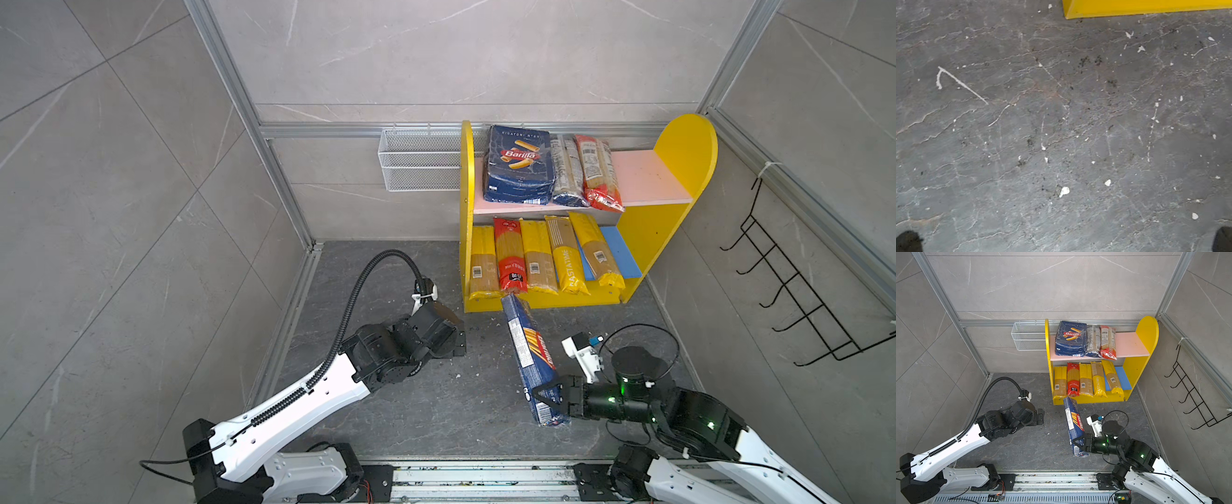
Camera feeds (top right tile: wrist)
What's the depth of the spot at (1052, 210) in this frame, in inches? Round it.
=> 14 in
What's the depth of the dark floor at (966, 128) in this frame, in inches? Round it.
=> 13 in
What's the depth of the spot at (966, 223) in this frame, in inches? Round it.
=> 13 in
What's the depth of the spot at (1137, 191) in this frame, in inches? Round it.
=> 14 in
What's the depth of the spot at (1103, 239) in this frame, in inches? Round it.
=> 14 in
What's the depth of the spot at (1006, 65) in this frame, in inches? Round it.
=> 14 in
